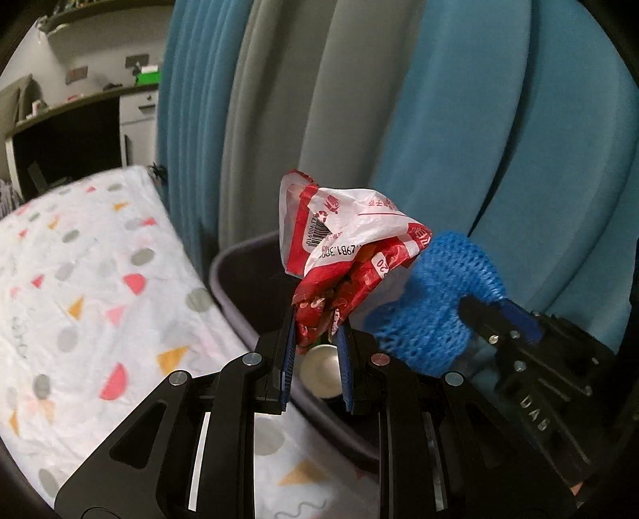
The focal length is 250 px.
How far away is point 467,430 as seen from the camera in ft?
0.138

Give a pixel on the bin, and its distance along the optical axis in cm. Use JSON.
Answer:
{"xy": [240, 292], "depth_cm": 24.4}

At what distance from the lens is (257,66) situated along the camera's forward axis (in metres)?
0.267

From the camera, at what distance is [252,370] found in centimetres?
7.0

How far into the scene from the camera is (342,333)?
0.314 ft

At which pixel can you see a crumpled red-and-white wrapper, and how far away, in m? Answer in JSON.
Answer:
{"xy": [344, 248], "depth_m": 0.093}

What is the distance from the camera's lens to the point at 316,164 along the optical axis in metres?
0.329

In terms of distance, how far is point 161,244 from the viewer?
257mm

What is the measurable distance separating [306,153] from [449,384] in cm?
32.8

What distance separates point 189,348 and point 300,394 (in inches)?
4.17

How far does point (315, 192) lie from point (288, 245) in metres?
0.029

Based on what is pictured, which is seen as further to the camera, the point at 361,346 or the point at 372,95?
the point at 372,95

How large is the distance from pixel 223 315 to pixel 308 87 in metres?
0.316

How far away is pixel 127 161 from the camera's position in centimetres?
92.3

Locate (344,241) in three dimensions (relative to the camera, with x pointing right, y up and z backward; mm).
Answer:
(10, 5, -94)

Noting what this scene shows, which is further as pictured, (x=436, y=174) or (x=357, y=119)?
(x=357, y=119)

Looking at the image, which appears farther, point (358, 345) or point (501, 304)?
point (501, 304)

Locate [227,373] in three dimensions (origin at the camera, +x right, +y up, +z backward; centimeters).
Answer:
(-2.9, -3.8, -6.8)

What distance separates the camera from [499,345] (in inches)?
3.82
